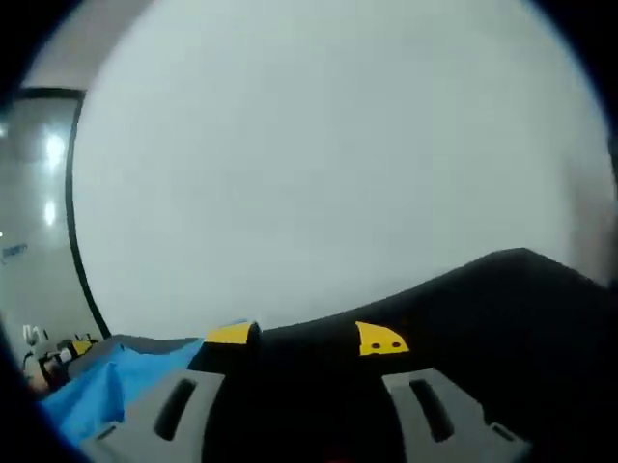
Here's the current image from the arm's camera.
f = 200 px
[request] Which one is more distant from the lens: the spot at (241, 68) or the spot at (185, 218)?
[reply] The spot at (185, 218)
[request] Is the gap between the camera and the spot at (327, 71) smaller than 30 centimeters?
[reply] Yes
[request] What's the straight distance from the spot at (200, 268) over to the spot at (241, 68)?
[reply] About 27.1 centimeters
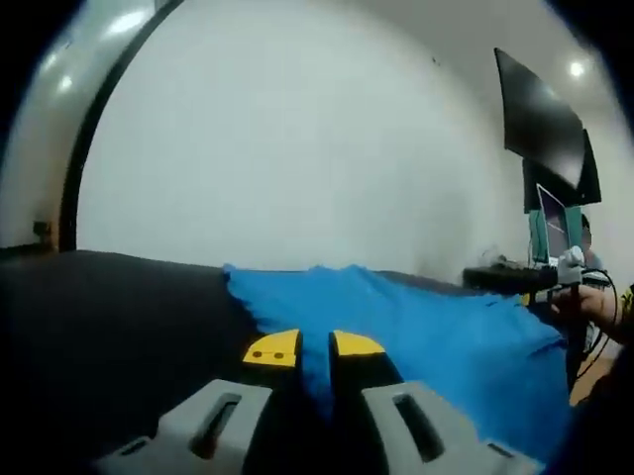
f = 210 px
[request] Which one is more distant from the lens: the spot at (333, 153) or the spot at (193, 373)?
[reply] The spot at (333, 153)
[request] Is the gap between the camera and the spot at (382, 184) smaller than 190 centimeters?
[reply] Yes
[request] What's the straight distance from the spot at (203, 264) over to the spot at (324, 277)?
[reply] About 34.9 centimeters
